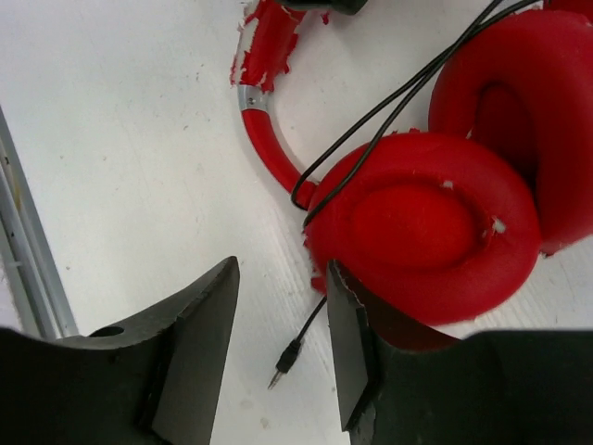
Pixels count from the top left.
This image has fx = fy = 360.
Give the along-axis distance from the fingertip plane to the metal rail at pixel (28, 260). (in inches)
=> Roughly 2.8 in
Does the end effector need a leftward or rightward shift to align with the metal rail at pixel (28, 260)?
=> Left
